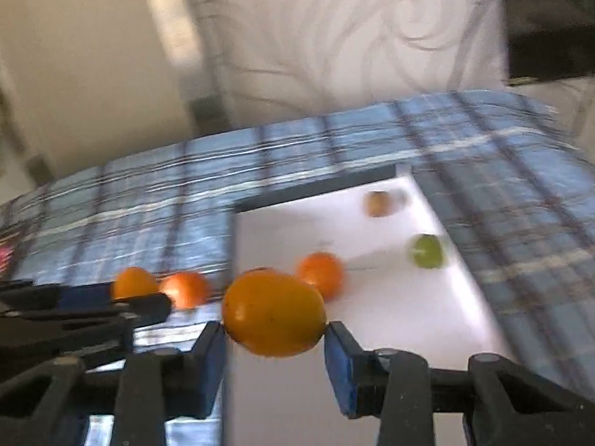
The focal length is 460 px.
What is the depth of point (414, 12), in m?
0.657
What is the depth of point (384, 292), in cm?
34.5
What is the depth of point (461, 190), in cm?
43.1
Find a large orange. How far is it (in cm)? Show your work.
Pixel: (273, 315)
Edges: (260, 355), (286, 274)
Apparent size = sqrt((286 - 260)**2 + (355 - 274)**2) = 85 px
Physical size ~ 2.8 cm
Depth = focal length * physical size / apparent size = 460 * 2.8 / 85 = 15.2 cm
